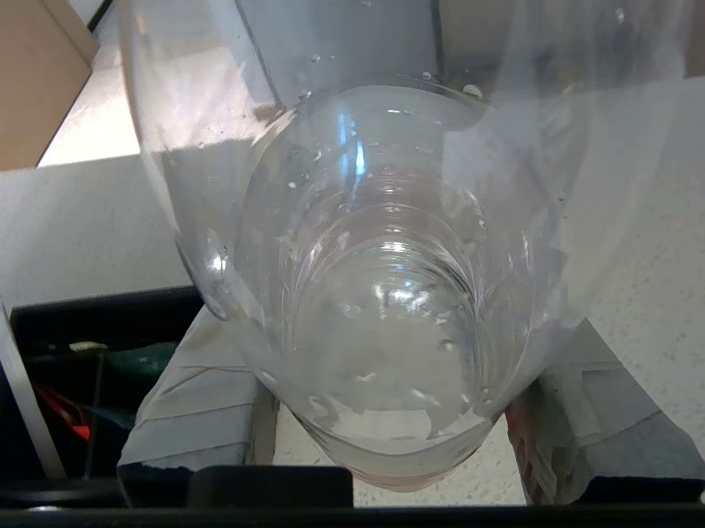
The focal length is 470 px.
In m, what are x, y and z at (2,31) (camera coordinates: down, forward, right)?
(-0.986, 1.982, -1.484)

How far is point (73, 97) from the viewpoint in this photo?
234.7 cm

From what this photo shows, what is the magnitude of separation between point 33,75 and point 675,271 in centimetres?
258.8

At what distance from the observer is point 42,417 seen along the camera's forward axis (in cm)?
31.7

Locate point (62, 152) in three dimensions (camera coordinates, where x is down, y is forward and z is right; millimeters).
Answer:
(-520, 2194, -1355)

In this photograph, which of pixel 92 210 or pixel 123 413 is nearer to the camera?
pixel 123 413

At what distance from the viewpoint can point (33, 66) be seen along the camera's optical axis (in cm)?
211.9

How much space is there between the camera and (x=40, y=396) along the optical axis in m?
0.318

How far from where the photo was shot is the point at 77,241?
49.6 centimetres

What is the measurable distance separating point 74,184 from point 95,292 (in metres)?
0.187

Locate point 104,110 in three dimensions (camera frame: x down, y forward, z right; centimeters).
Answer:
(-76.1, 233.1, -122.7)

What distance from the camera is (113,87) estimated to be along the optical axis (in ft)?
7.986

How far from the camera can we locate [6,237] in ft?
1.730

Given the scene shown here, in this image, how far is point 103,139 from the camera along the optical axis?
2.189 metres

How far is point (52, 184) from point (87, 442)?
1.286ft

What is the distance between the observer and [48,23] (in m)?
2.218

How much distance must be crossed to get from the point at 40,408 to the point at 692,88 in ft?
1.924

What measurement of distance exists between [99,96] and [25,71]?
0.371 metres

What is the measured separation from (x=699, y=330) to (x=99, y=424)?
39.2cm

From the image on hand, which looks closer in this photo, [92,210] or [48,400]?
[48,400]
